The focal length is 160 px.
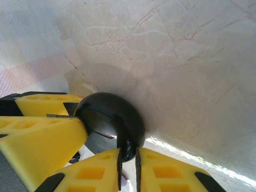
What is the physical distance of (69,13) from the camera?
0.093m

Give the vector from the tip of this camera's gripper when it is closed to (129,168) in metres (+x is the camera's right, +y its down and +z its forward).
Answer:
(0.001, 0.030, 0.047)

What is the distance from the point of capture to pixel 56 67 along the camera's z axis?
5.34 inches

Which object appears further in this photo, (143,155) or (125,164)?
(125,164)

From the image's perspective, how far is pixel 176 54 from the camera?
0.065 meters

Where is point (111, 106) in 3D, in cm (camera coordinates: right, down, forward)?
(-0.8, 0.6, 8.7)

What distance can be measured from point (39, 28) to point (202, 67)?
0.401ft

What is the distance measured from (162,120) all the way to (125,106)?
0.073ft

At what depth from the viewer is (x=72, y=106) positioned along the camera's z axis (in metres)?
0.118

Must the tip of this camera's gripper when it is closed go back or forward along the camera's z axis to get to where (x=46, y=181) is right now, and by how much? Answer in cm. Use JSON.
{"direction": "back", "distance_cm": 3.5}

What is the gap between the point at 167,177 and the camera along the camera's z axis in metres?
0.070

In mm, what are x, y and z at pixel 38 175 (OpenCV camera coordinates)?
(-43, 39, 77)

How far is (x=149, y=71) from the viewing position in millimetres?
78

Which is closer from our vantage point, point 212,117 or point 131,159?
point 212,117

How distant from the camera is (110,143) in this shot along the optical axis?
0.301 ft

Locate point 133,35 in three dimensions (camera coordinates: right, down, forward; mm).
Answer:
(4, -29, 73)

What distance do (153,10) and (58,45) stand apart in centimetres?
8.3

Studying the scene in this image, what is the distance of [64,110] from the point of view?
0.121m

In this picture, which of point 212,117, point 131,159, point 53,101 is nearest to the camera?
point 212,117

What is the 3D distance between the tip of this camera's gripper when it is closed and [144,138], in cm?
1.4

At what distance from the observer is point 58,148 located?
3.31 inches

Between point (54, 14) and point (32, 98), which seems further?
point (32, 98)

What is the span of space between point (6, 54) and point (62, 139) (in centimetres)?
18.5

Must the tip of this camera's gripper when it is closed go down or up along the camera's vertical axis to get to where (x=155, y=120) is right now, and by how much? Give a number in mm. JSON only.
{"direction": "up", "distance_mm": 21}

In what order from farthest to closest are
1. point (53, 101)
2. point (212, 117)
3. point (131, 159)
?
point (53, 101) → point (131, 159) → point (212, 117)

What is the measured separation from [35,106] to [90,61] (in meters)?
0.059
